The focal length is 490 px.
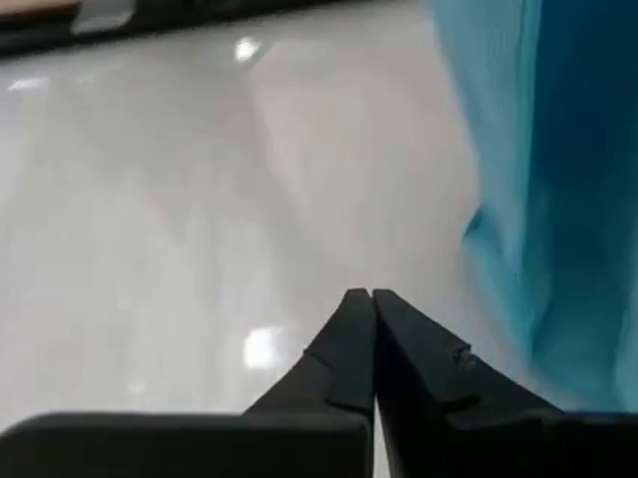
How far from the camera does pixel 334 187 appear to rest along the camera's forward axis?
289 millimetres

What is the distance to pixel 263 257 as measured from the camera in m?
0.263

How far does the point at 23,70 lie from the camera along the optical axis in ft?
1.413

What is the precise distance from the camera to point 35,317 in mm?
256

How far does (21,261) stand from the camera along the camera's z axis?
28.3 centimetres

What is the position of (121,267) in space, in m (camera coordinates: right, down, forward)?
(-0.109, 0.016, 0.271)

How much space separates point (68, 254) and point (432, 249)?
205 millimetres

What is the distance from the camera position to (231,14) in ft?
1.429

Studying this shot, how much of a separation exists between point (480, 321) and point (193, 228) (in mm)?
164

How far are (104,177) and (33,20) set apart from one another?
0.815 feet

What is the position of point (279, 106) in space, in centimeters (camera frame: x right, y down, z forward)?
(-2.8, -9.5, 34.9)

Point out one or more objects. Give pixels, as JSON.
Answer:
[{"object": "towel", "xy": [626, 156]}]

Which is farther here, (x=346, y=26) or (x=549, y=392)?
(x=346, y=26)

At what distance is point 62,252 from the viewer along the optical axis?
0.931 ft

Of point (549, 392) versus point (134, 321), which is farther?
point (134, 321)

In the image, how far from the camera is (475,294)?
231mm

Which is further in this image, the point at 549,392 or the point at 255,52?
the point at 255,52

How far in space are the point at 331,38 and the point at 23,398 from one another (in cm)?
33.0
